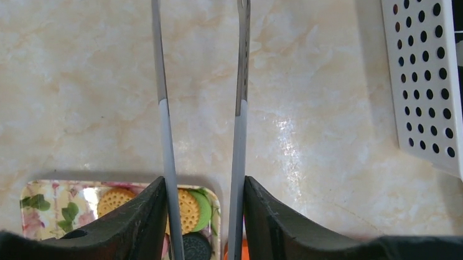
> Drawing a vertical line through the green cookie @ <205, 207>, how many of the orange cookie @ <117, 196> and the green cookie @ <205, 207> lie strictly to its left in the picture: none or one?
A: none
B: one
B
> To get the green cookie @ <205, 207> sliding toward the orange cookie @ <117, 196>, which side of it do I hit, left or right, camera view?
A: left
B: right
B
